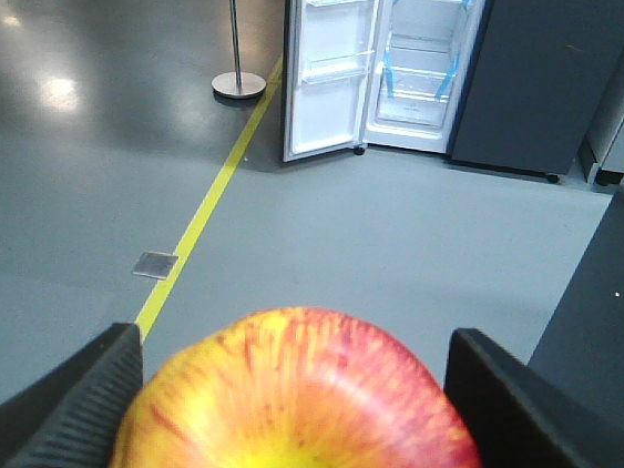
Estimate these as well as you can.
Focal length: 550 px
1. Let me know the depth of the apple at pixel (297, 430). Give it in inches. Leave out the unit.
3
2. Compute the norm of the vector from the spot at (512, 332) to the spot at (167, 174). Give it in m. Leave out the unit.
1.40
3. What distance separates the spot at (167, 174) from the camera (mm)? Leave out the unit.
2194
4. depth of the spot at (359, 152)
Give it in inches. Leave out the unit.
94
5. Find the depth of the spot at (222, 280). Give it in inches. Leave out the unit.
69
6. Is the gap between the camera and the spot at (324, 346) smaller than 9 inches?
Yes.
